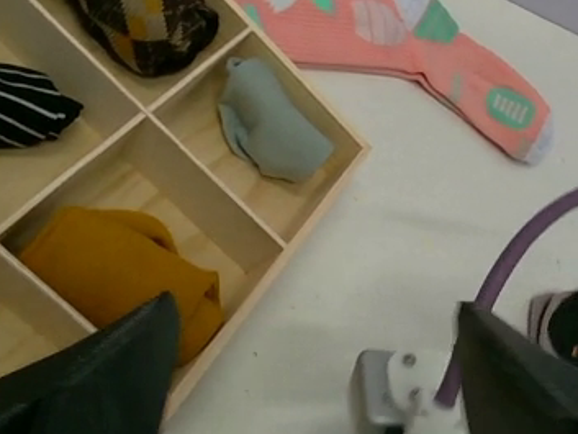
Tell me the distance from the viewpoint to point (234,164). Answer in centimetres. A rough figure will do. 43 cm
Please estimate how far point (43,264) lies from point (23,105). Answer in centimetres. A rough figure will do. 9 cm
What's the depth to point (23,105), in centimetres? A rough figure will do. 33 cm
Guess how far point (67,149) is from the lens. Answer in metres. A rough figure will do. 0.37 m
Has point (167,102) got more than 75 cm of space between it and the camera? No
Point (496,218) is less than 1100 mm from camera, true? Yes
